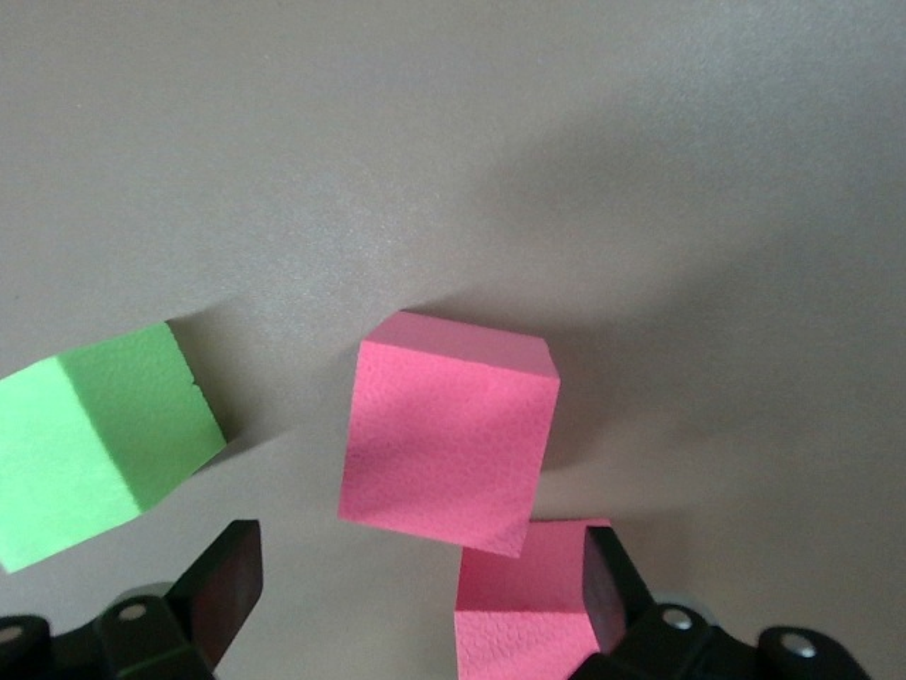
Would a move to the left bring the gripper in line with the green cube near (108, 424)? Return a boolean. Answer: true
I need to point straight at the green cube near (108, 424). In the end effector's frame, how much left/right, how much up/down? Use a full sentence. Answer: In the gripper frame, pointing the fingers straight at the green cube near (108, 424) calls for a shift of 10.5cm to the left and 3.5cm up.
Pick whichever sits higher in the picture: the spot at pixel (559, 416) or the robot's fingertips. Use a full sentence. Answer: In the picture, the spot at pixel (559, 416) appears higher than the robot's fingertips.
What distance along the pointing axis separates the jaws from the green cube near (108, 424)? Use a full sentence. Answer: The gripper's remaining advance to be level with the green cube near (108, 424) is 1.8cm.
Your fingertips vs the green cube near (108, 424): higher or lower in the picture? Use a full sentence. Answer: The fingertips are lower in the picture.
